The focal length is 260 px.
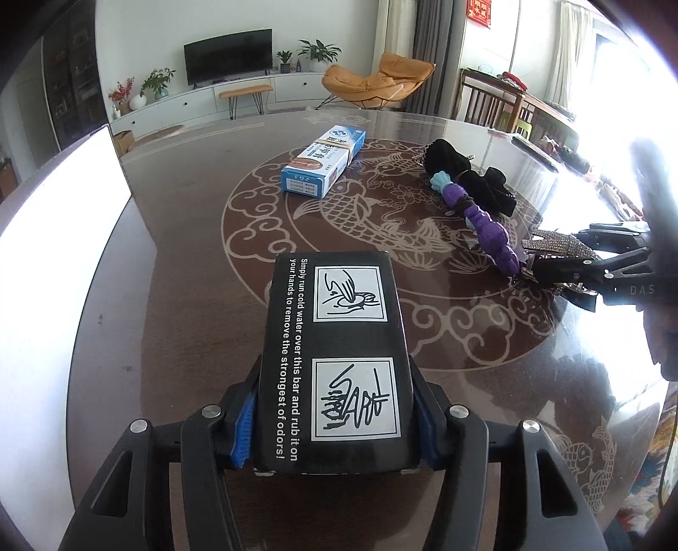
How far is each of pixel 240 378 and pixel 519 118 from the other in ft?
8.43

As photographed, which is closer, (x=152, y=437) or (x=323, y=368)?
(x=152, y=437)

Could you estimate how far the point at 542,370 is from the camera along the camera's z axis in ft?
0.42

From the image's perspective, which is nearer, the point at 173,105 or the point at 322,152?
the point at 322,152

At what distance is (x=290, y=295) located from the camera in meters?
0.11

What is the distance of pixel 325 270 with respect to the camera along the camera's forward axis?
12.2 cm

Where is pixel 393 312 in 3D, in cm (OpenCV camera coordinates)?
(2.6, 0.8, 10.8)

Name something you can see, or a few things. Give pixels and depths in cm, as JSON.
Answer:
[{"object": "black box", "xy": [339, 360], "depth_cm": 9.5}, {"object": "bench", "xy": [245, 92], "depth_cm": 171.2}]

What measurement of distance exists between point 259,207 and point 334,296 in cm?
13.8

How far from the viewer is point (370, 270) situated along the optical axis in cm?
12.2

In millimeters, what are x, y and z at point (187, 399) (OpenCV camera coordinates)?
(-75, 55, 113)

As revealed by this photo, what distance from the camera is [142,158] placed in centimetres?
31.0

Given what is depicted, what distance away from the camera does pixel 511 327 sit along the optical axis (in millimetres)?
147

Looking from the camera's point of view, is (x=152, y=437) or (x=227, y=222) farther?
(x=227, y=222)

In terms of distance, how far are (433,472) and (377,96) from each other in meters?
1.99

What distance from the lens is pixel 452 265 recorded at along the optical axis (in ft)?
0.58

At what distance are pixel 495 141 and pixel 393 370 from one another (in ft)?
2.06

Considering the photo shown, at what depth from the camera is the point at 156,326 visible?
0.14m
